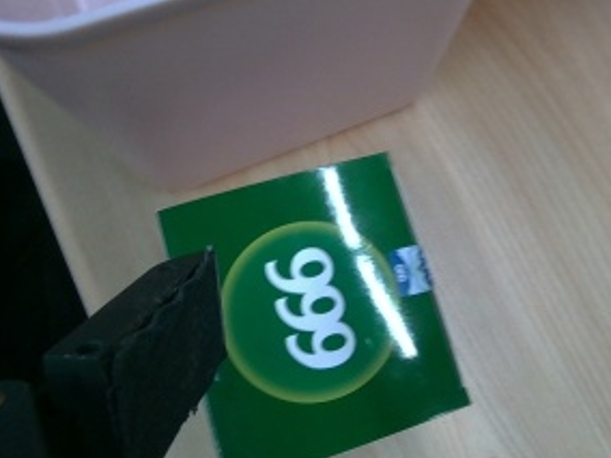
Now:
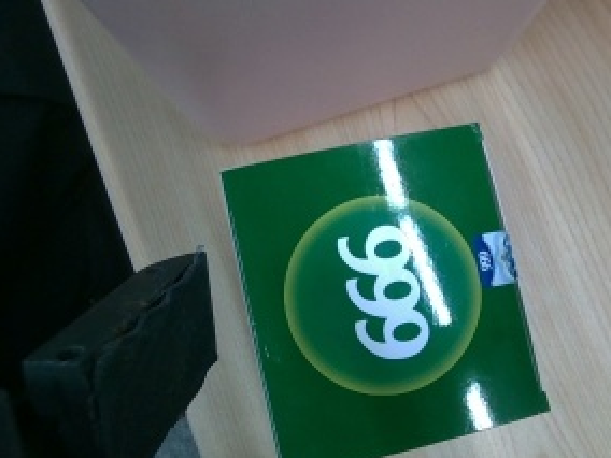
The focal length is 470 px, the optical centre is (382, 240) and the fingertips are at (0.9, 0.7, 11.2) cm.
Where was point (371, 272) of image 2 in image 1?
[298, 290]
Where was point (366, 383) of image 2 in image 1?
[299, 393]
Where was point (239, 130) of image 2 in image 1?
[182, 174]
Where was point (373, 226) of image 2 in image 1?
[297, 250]
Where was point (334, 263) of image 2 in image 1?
[263, 285]
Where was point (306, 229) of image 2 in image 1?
[236, 256]
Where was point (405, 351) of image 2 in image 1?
[334, 360]
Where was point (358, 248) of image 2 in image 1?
[284, 270]
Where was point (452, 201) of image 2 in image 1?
[369, 221]
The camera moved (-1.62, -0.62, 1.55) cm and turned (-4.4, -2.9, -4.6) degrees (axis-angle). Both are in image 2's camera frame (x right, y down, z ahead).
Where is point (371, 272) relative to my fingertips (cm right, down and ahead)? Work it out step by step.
In image 1: (298, 290)
Lens distortion: small
With the camera's turn undone = (298, 290) rotated by (4.4, 2.9, 4.6) degrees = (320, 248)
Shift in x = 320 - 371 = -51 px
Pixels from centre = 320 - 382 = -62 px
Depth = (focal length * move right - pixels from centre * move ahead) / shift = (470 * (-1.62) - (-62) * 1.55) / (-51) = (-761.4 - (-96.1)) / (-51) = -665.3 / (-51) = 13.0 cm
Right of the camera = (x - centre x) * depth / focal length = (371 - 382) * 13.0 / 470 = -0.3 cm
Down from the camera = (y - centre y) * depth / focal length = (272 - 240) * 13.0 / 470 = 0.9 cm
From the fingertips = (right, down, depth) - fingertips = (-0.3, 0.9, 13.0) - (0.9, 0.7, 11.2) = (-1.2, 0.2, 1.8) cm
Between the fingers? no
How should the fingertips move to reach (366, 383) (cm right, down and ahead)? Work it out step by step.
In image 1: (299, 393)
Lens distortion: small
With the camera's turn undone = (299, 393) rotated by (4.4, 2.9, 4.6) degrees = (315, 347)
Shift in x = 315 - 366 = -51 px
Pixels from centre = 315 - 382 = -67 px
Depth = (focal length * move right - pixels from centre * move ahead) / shift = (470 * (-1.62) - (-67) * 1.55) / (-51) = (-761.4 - (-103.85)) / (-51) = -657.55 / (-51) = 12.9 cm
Right of the camera = (x - centre x) * depth / focal length = (366 - 382) * 12.9 / 470 = -0.4 cm
Down from the camera = (y - centre y) * depth / focal length = (383 - 240) * 12.9 / 470 = 3.9 cm
From the fingertips = (right, down, depth) - fingertips = (-0.4, 3.9, 12.9) - (0.9, 0.7, 11.2) = (-1.3, 3.2, 1.7) cm
Between the fingers? no
